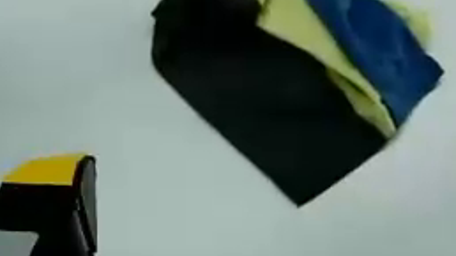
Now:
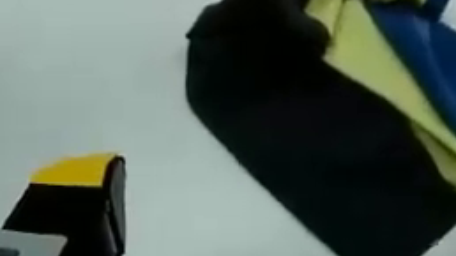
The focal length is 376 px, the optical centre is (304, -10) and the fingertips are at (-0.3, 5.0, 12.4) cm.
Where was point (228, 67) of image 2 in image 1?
[186, 36]
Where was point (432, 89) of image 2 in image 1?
[346, 42]
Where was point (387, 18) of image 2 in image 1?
out of view
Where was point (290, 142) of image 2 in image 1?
[233, 90]
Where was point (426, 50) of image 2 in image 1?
[342, 13]
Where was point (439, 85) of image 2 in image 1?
[351, 39]
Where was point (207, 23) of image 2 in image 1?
[167, 4]
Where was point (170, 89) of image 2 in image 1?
[138, 57]
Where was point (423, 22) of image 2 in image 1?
out of view
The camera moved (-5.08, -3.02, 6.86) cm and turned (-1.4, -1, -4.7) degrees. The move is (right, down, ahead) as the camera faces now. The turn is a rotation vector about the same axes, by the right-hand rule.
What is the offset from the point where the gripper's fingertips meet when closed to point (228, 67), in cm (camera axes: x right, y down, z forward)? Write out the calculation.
Same point in image 1: (186, 36)
Lens distortion: small
Corrected for the turn = (186, 36) rotated by (1.4, 1, 4.7) degrees = (190, 17)
Parallax in y = 17 − 67 = -50 px
Pixels from centre = 17 − (-10) = 27 px
Depth = (focal length × move down − pixels from centre × move ahead) ÷ parallax = (376 × (-3.02) − 27 × 6.86) ÷ (-50) = (-1135.52 − 185.22) ÷ (-50) = -1320.74 ÷ (-50) = 26.4 cm
Right of the camera ≈ -5.5 cm
Down from the camera ≈ 5.6 cm
From the fingertips = (right, down, depth) − fingertips = (-5.5, 5.6, 26.4) − (-0.3, 5.0, 12.4) = (-5.2, 0.6, 14.0) cm
Between the fingers? no
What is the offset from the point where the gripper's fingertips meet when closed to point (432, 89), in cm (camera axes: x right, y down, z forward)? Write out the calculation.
Same point in image 1: (346, 42)
Lens distortion: too large to triangulate
Estimated depth ≈ 24.2 cm
Right of the camera ≈ 8.8 cm
Down from the camera ≈ 6.8 cm
From the fingertips = (right, down, depth) − fingertips = (8.8, 6.8, 24.2) − (-0.3, 5.0, 12.4) = (9.1, 1.8, 11.8) cm
Between the fingers? no
